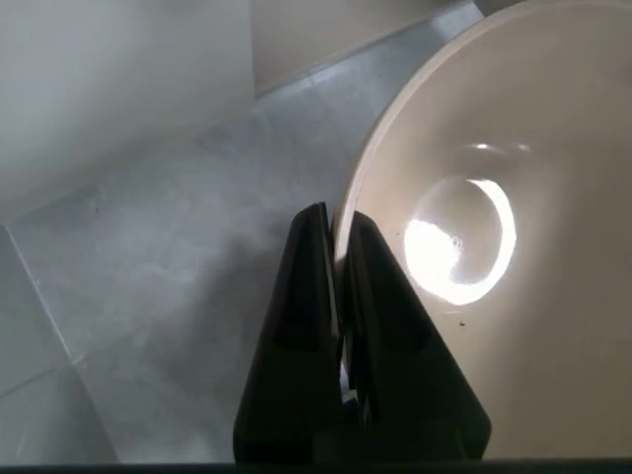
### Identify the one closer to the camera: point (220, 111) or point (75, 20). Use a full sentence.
Between point (220, 111) and point (75, 20), the one that comes first in depth is point (75, 20).

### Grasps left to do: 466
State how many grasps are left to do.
466 grasps

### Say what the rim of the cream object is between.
The two black gripper fingers.

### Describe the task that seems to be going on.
The gripper seems to be grasping a large, shiny cream object by its rim.

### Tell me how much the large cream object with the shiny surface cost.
The photo can't show what it cost, so I can't tell.

